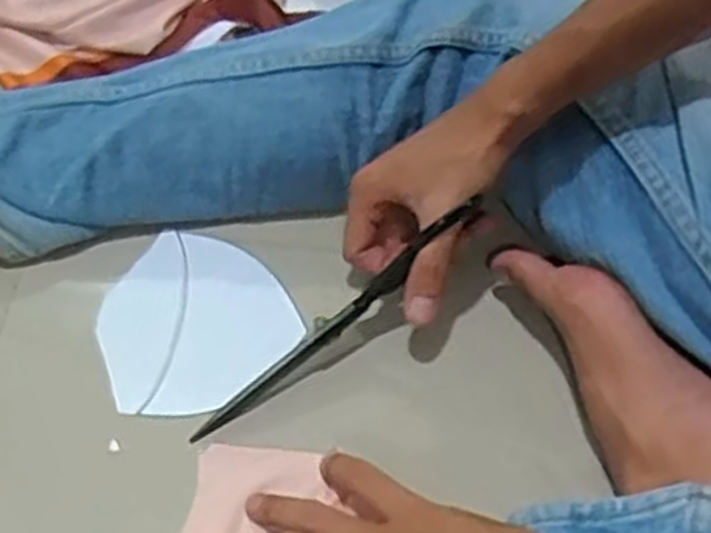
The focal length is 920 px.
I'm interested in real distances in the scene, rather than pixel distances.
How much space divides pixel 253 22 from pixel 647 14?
1.233 feet

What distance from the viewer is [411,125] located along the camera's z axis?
2.029 ft

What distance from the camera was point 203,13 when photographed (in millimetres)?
772

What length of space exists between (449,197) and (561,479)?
0.557ft

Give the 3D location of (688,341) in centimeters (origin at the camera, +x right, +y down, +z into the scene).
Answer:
(17.6, 4.2, 54.0)

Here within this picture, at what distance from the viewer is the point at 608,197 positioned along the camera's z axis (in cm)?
56.8

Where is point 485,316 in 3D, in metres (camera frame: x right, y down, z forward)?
(0.079, 0.033, 0.610)

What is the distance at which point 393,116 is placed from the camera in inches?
24.27

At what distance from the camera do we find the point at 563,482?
0.533 meters

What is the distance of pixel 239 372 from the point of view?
0.564 metres

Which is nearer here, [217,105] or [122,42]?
[217,105]

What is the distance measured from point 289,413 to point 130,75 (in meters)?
0.262

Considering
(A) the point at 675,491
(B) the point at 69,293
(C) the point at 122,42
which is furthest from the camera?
(C) the point at 122,42

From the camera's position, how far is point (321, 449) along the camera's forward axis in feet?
1.735

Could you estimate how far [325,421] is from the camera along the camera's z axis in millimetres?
543

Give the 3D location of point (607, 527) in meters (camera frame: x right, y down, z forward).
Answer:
(0.121, 0.130, 0.476)

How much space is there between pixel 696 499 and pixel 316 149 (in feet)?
0.990

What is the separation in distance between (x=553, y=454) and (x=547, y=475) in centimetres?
1.4

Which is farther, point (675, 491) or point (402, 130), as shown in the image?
point (402, 130)

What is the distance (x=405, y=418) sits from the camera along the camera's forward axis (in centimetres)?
55.3

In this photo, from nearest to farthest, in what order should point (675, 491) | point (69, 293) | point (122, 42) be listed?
point (675, 491) → point (69, 293) → point (122, 42)

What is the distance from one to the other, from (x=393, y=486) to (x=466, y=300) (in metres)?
0.193
